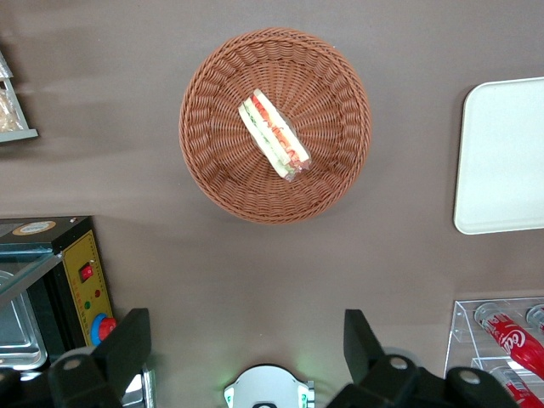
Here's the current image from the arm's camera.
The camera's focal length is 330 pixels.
The distance between the lens and point (383, 28) is 51 cm.
The distance between the lens and point (182, 297) is 66 cm.
The distance between the lens and point (399, 262) is 64 cm.
